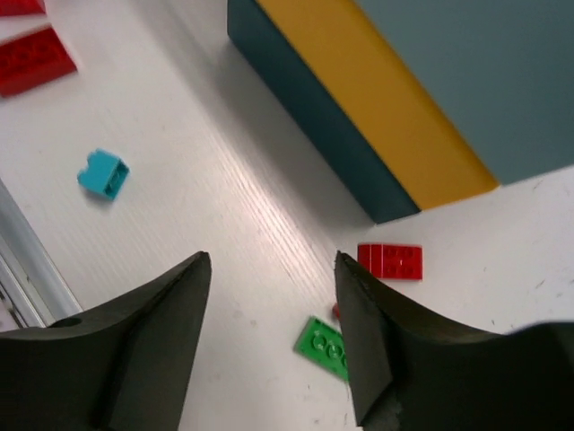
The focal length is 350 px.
- Is the red lego @ (34, 58) located on the left relative to the gripper in this image?
Options: Yes | No
- Yes
- Do we move right or left to line up with the green lego @ (319, 343)?
Options: right | left
- right
- gripper pushed 0.4 m where it points... still short of the red lego @ (34, 58)?
Options: Yes | No
- No
